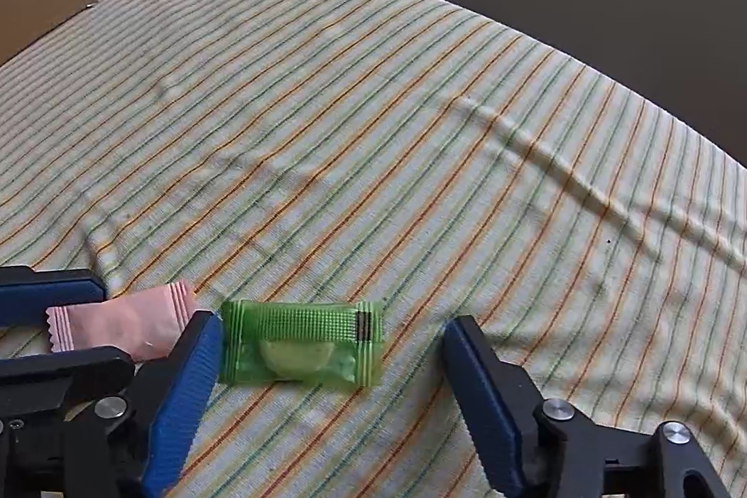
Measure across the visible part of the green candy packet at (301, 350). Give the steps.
Real size: about 2.2 cm
Edges: (301, 384), (302, 303)
Size in the image = sqrt((302 - 301)^2 + (384 - 303)^2) = 81 px
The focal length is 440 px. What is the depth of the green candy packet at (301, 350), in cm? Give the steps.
Distance from the camera = focal length * real size / size in the image = 440 * 2.2 / 81 = 12.0 cm
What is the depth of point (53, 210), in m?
0.141
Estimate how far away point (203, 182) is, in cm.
14.6
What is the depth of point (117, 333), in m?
0.114
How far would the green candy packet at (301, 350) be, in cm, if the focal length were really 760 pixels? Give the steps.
Distance from the camera = focal length * real size / size in the image = 760 * 2.2 / 81 = 20.6 cm
